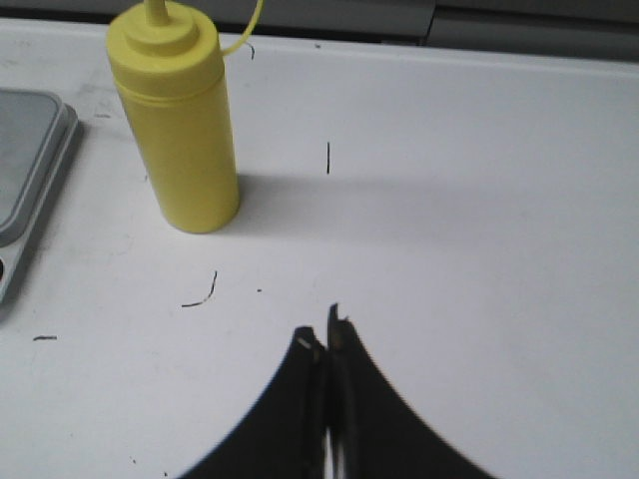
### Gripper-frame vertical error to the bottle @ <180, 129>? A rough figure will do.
2 centimeters up

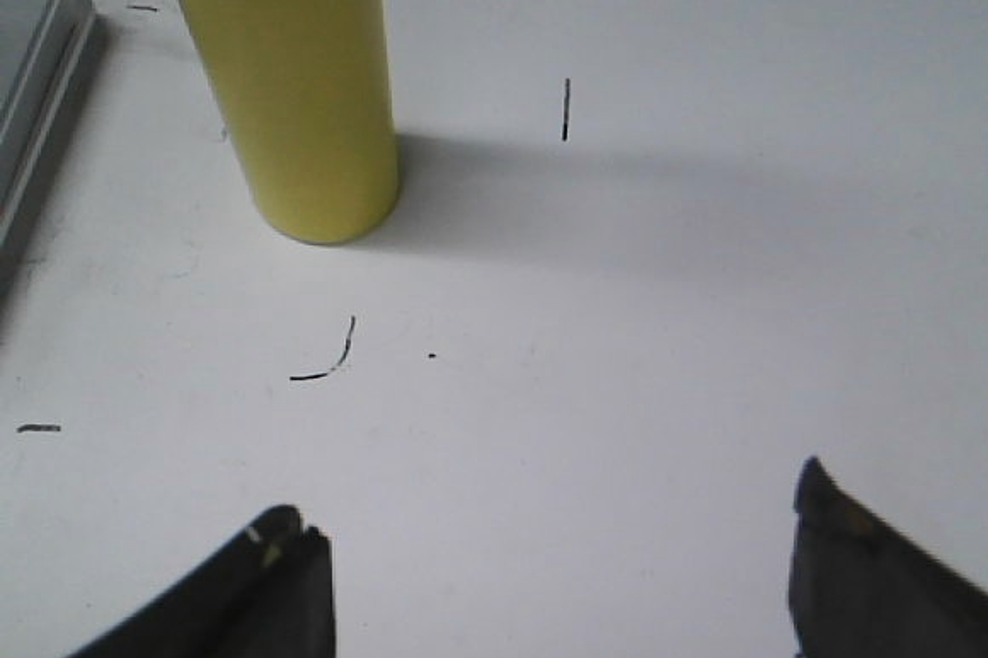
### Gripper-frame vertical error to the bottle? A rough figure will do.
5 centimeters up

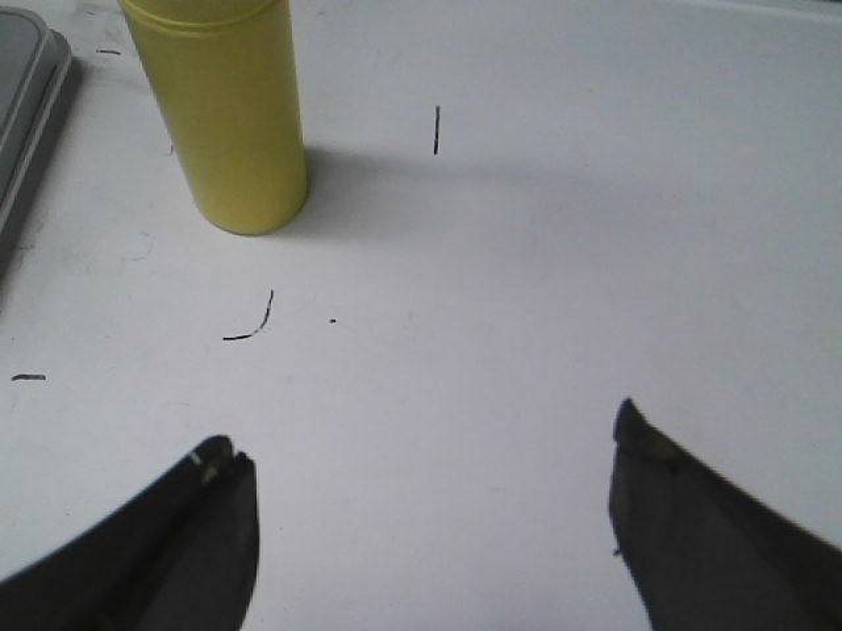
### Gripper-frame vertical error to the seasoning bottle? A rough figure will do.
5 centimeters up

